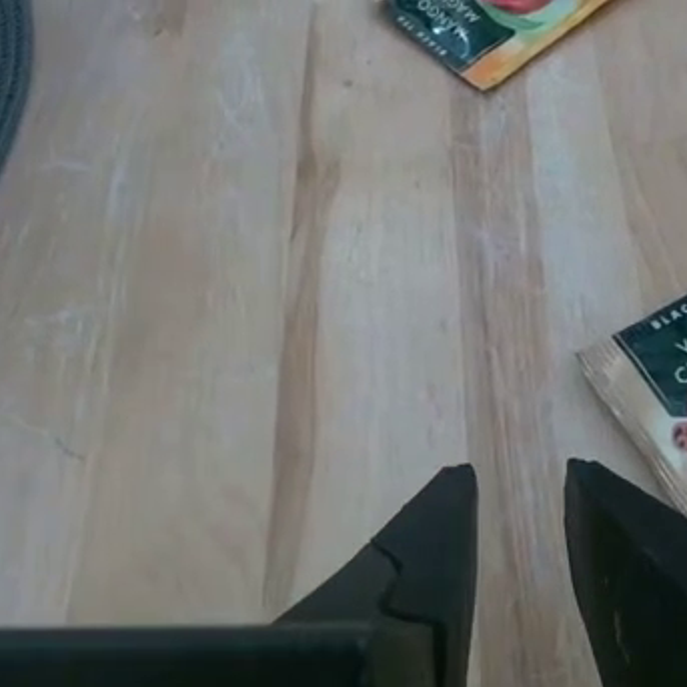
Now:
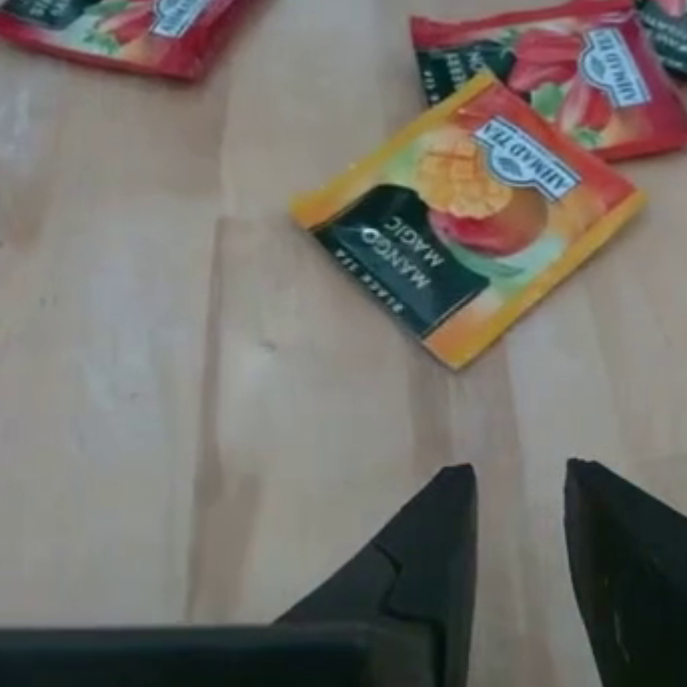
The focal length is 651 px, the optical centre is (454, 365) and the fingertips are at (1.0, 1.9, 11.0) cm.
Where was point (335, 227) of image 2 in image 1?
[397, 1]
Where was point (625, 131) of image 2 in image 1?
out of view
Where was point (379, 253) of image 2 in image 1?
[430, 16]
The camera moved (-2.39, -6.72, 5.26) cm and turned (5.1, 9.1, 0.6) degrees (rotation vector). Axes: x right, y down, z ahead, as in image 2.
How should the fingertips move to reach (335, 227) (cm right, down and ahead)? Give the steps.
Same point in image 1: (397, 1)
Lens distortion: small
Corrected for the turn = (397, 1) rotated by (-5.1, -9.1, -0.6) degrees = (292, 66)
Parallax in y = 66 - 227 = -161 px
Pixels from centre = 66 - 365 = -299 px
Depth = (focal length * move down - pixels from centre * move ahead) / parallax = (651 * (-6.72) - (-299) * 5.26) / (-161) = (-4374.72 - (-1572.74)) / (-161) = -2801.98 / (-161) = 17.4 cm
Right of the camera = (x - centre x) * depth / focal length = (335 - 454) * 17.4 / 651 = -3.2 cm
Down from the camera = (y - centre y) * depth / focal length = (227 - 365) * 17.4 / 651 = -3.7 cm
From the fingertips = (right, down, depth) - fingertips = (-3.2, -3.7, 17.4) - (1.0, 1.9, 11.0) = (-4.2, -5.6, 6.4) cm
Would the fingertips close on that exact spot? no
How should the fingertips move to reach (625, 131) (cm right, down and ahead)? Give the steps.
Same point in image 1: out of view, so can't triangulate
Estimated depth ≈ 18.8 cm
Right of the camera = (x - centre x) * depth / focal length = (625 - 454) * 18.8 / 651 = 4.9 cm
Down from the camera = (y - centre y) * depth / focal length = (131 - 365) * 18.8 / 651 = -6.8 cm
From the fingertips = (right, down, depth) - fingertips = (4.9, -6.8, 18.8) - (1.0, 1.9, 11.0) = (3.9, -8.7, 7.8) cm
Would the fingertips close on that exact spot? no
